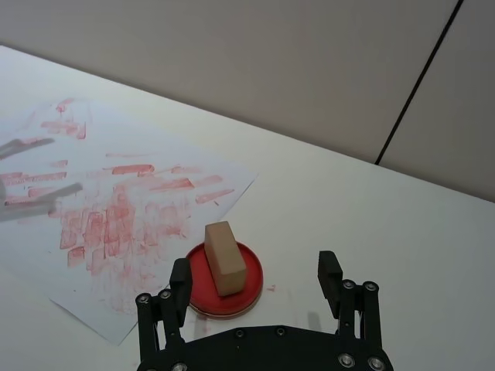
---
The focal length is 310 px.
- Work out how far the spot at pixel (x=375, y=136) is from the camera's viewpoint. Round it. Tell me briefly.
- That's 38 cm.
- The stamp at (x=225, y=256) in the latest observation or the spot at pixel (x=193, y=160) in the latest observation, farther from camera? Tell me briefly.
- I think the spot at pixel (x=193, y=160) in the latest observation.
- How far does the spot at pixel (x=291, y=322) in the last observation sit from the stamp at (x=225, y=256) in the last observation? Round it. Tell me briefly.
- Straight line: 7 cm.
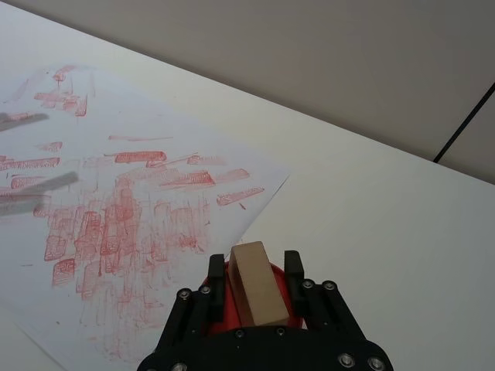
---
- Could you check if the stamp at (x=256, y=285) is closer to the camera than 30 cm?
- yep
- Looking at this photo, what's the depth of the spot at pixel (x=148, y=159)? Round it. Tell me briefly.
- Its depth is about 27 cm.
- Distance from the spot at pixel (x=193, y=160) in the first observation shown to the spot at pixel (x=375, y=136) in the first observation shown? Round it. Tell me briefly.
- Approximately 23 cm.
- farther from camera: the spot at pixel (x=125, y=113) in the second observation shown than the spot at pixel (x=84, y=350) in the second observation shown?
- yep
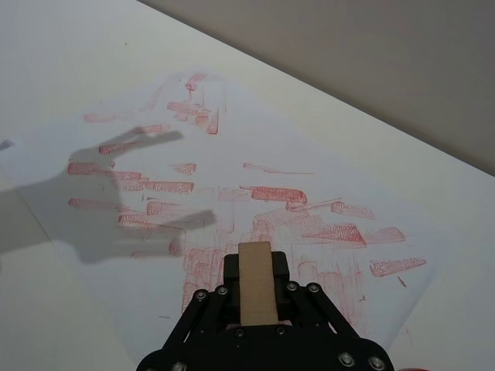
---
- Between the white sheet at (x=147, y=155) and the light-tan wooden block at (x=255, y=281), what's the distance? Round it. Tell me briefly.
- That's roughly 15 cm.
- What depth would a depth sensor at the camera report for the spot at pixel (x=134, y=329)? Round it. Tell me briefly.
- Somewhere near 16 cm.
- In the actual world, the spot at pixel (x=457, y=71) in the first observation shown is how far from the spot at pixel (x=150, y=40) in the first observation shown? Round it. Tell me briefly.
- Best guess: 37 cm.
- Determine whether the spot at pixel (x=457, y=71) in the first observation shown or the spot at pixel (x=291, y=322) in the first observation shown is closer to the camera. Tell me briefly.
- Closer: the spot at pixel (x=291, y=322) in the first observation shown
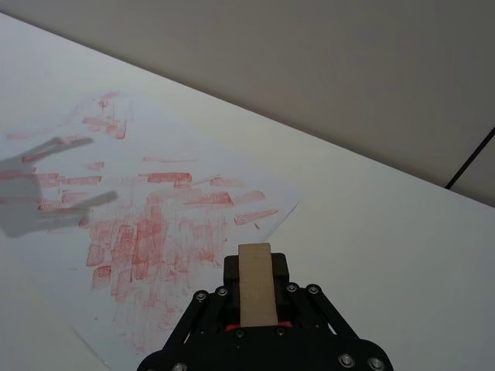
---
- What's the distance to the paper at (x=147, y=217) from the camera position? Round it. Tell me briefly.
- It's roughly 27 cm from the lens.
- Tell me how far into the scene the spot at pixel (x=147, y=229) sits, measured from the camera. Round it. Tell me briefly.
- It's about 26 cm away.
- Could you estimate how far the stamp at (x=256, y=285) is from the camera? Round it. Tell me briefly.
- Around 15 cm.
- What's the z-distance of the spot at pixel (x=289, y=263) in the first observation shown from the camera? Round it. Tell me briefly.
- It's roughly 27 cm from the lens.
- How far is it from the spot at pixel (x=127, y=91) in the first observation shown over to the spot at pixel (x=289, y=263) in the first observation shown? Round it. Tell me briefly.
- Around 34 cm.
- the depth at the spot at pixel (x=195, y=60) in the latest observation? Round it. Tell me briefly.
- The camera is 41 cm from the spot at pixel (x=195, y=60) in the latest observation.
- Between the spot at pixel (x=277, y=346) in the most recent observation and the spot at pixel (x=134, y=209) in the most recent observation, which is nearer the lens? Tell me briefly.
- The spot at pixel (x=277, y=346) in the most recent observation is closest.
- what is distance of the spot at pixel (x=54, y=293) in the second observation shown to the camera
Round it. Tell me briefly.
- Depth: 18 cm.
